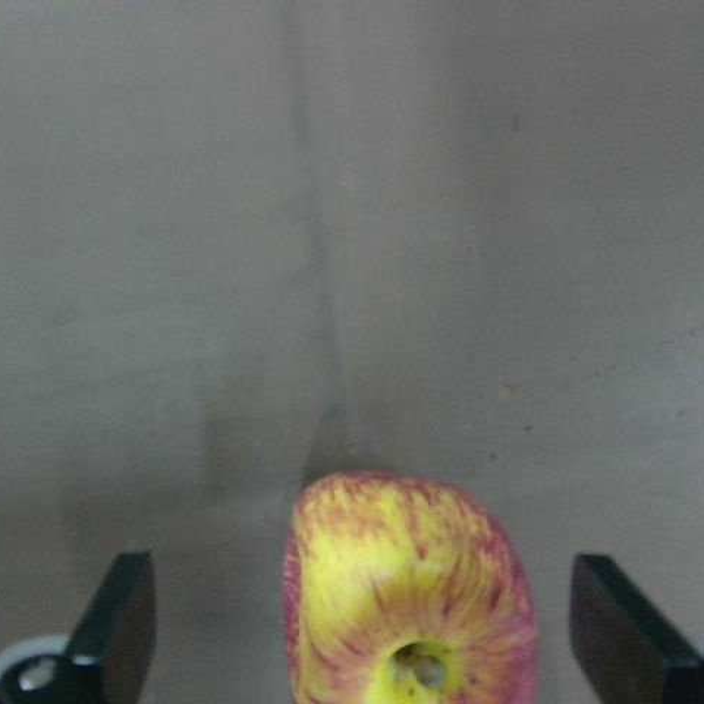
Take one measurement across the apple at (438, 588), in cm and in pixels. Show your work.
Actual span ≈ 5.4 cm
Endpoints: (283, 588), (527, 588)
Apparent span = 527 - 283 = 244 px
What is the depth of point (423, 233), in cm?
17.7
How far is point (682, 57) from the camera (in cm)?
17.5
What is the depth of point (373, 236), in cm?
17.7
